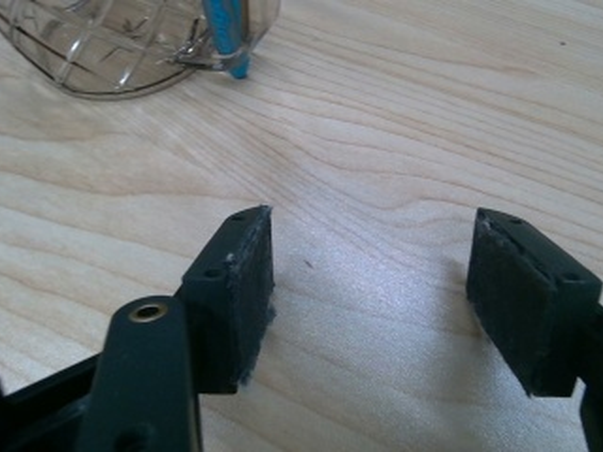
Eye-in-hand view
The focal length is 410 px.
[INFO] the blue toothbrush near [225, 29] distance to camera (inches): 5
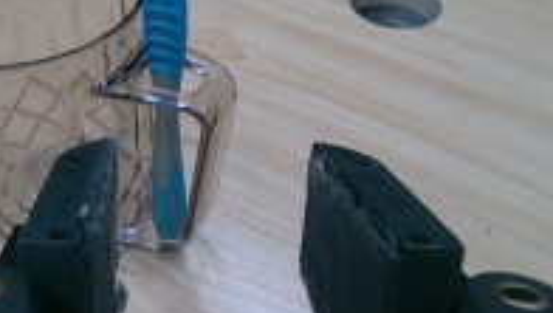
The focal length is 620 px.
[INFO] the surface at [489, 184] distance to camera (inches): 11
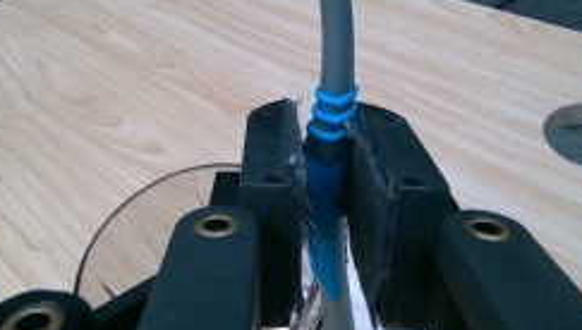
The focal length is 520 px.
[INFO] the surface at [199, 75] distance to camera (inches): 15
